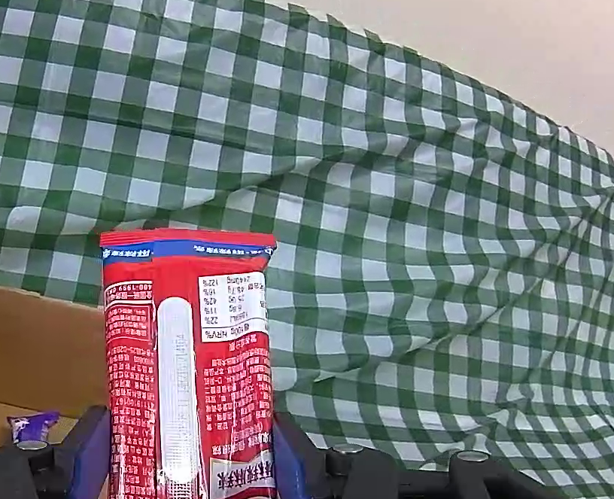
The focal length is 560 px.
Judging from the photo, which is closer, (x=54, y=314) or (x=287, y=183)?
(x=54, y=314)

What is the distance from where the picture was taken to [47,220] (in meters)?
0.54

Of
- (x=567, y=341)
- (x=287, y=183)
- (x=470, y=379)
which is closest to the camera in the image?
(x=287, y=183)

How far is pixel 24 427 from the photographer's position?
13.13 inches

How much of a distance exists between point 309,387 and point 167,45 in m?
0.42

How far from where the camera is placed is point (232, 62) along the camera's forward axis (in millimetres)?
637

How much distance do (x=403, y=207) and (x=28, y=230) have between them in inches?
18.03

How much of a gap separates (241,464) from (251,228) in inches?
20.87

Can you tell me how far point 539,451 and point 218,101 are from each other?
0.61m

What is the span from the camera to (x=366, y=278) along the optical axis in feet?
2.24

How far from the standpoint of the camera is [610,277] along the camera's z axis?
912 millimetres

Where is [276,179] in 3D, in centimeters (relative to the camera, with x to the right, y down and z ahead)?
(-3.5, -8.2, 66.0)

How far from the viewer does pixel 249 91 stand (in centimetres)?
64.5

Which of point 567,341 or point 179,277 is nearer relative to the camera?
point 179,277

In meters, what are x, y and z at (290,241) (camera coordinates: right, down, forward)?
(-0.020, -0.010, 0.667)

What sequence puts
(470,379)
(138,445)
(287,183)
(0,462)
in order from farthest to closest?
(470,379)
(287,183)
(138,445)
(0,462)

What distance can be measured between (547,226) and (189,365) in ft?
2.61

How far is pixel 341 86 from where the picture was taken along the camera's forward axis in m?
0.69

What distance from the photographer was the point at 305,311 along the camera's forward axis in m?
0.63

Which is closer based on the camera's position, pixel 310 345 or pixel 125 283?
pixel 125 283

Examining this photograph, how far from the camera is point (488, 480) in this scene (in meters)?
0.08

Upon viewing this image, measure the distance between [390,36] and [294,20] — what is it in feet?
0.67

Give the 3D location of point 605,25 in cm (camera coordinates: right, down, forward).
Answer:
(63.0, -45.3, 97.1)
